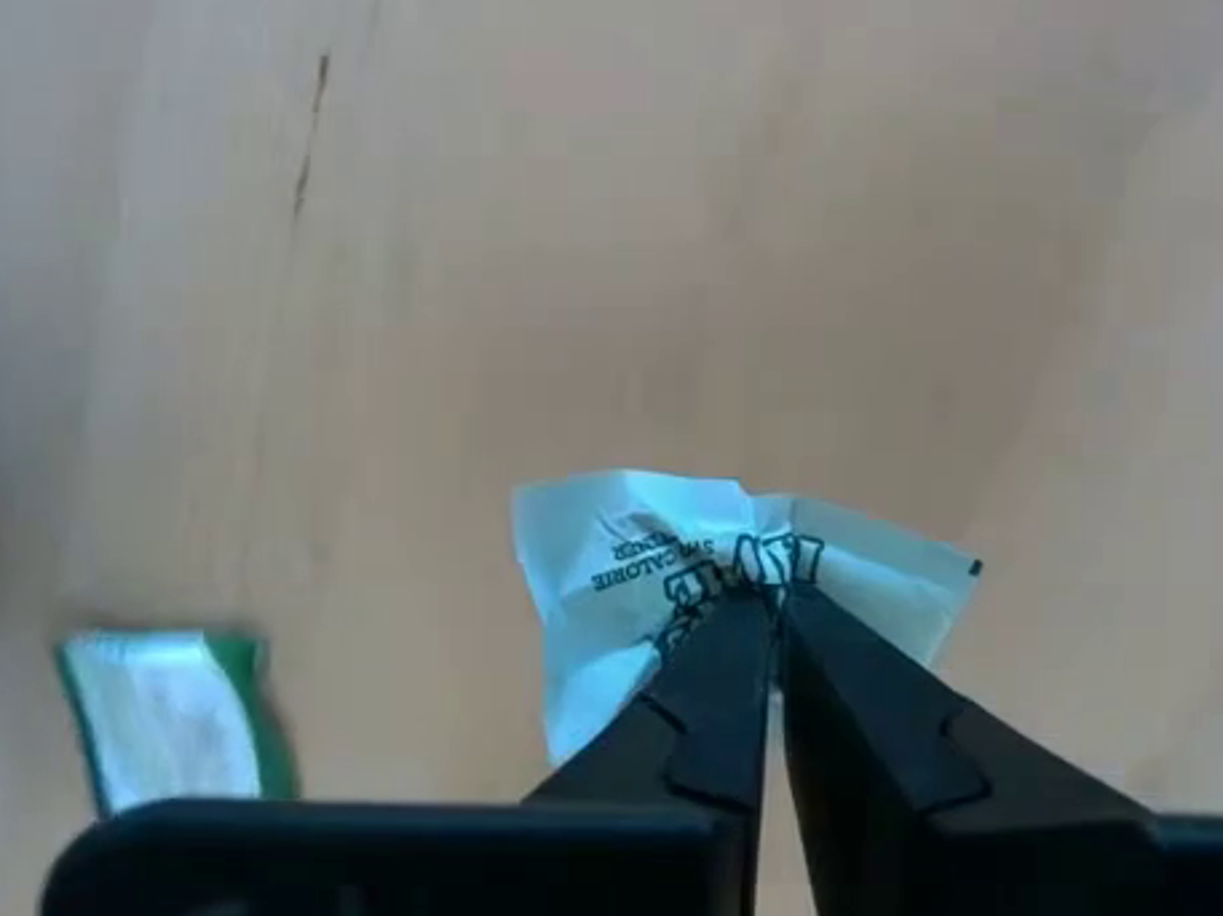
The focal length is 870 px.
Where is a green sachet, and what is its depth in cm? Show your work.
Location: (175, 721)
Opposite edges: (75, 725), (270, 705)
Apparent span = √((270 - 75)² + (725 - 705)²) = 196 px
Real span ≈ 3.8 cm
Distance = focal length × real span / apparent span = 870 × 3.8 / 196 = 16.9 cm
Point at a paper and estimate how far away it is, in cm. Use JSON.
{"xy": [648, 553], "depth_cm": 11.2}
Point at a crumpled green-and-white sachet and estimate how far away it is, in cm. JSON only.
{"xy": [721, 553], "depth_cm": 10.8}
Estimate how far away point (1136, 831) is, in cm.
3.5
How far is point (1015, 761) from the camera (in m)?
0.064
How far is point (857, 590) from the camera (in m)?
0.109
